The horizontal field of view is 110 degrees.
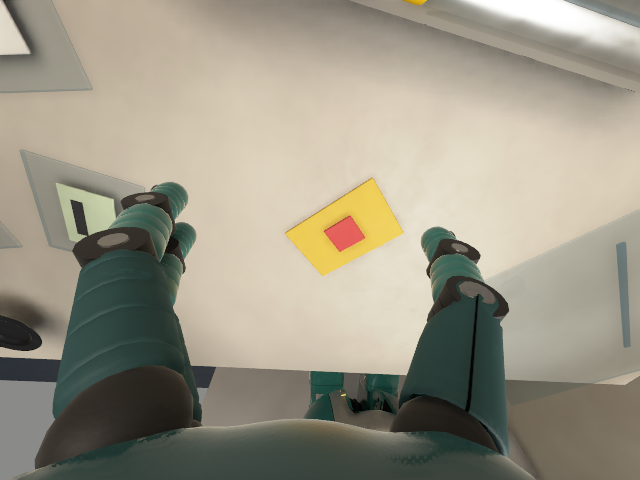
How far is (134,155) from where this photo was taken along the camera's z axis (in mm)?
242

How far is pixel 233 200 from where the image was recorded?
0.888ft

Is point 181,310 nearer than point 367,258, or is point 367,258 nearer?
point 367,258

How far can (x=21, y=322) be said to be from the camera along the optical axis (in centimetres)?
34.3

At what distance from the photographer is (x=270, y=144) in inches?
9.38

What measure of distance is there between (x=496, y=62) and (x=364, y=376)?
0.837 meters

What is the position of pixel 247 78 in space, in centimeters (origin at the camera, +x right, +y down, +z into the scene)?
(-6.7, -15.0, 20.8)

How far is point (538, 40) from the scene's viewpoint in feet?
0.537

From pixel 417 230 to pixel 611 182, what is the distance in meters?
0.226

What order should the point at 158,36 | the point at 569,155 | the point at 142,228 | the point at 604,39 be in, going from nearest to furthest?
the point at 142,228
the point at 604,39
the point at 158,36
the point at 569,155

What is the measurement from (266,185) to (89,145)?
0.186 metres

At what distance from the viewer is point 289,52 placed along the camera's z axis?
0.199 m

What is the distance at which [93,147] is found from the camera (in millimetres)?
237

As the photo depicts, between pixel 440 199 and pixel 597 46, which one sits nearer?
pixel 597 46

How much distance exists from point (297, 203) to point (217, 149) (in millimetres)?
103

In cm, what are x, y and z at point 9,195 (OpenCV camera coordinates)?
(-36.5, -5.2, 26.3)

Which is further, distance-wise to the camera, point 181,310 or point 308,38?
point 181,310

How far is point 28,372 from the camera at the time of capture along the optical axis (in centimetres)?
171.5

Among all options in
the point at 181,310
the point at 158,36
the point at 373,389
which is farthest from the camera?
the point at 373,389

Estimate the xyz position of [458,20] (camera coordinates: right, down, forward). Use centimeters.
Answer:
(9.9, -15.6, 16.0)

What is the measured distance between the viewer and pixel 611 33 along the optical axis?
15.5 cm

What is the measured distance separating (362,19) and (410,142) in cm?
11.3

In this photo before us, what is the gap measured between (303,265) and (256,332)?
176 millimetres
